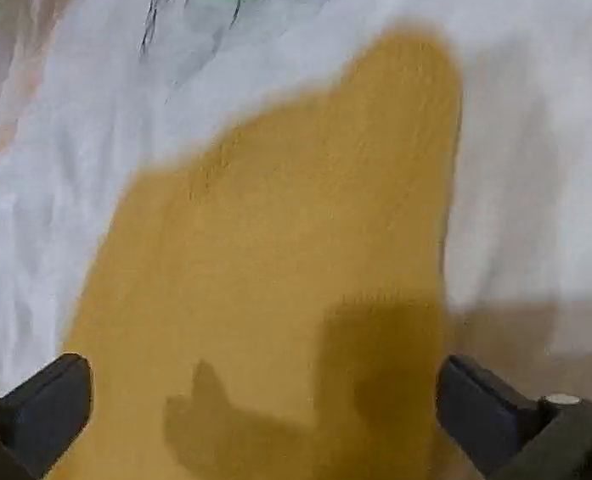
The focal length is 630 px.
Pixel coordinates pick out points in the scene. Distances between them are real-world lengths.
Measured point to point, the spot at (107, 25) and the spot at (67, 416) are 55.5 centimetres apart.
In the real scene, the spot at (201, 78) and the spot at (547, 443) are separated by 36.2 centimetres, point to point.
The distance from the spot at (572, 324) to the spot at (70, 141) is 43.5 centimetres.
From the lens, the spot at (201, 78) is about 40.2 centimetres away.
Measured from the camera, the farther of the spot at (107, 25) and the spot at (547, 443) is the spot at (107, 25).
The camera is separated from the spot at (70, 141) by 49.1 centimetres.
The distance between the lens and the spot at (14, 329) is 40.2 centimetres.
